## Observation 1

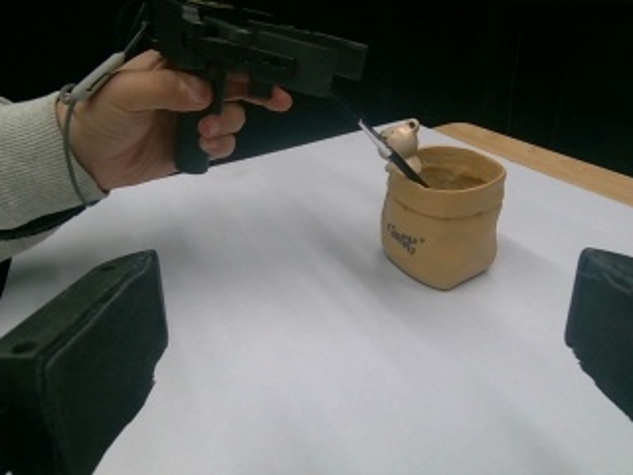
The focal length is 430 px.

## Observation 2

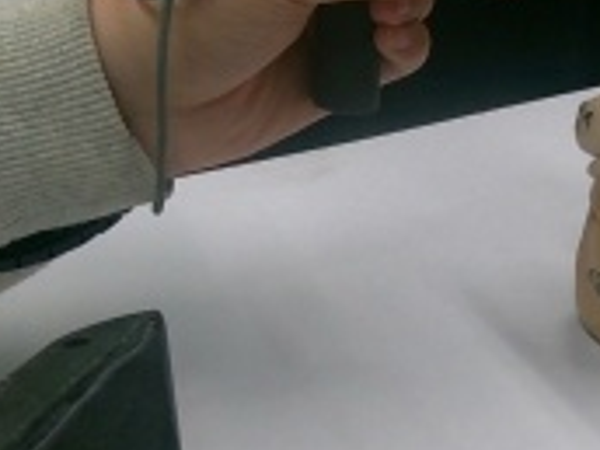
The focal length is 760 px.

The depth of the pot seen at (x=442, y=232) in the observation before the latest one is 27.2 centimetres.
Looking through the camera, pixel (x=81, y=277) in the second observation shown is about 42.2 centimetres away.
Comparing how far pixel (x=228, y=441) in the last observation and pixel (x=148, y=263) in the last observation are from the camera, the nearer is pixel (x=228, y=441) in the last observation.
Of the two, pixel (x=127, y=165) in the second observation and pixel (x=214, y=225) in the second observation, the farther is pixel (x=214, y=225) in the second observation.
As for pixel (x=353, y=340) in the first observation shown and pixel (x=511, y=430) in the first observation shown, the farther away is pixel (x=353, y=340) in the first observation shown.
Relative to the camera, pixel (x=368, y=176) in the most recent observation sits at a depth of 49.1 centimetres.
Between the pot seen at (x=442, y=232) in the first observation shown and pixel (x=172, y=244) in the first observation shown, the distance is 23.1 centimetres.
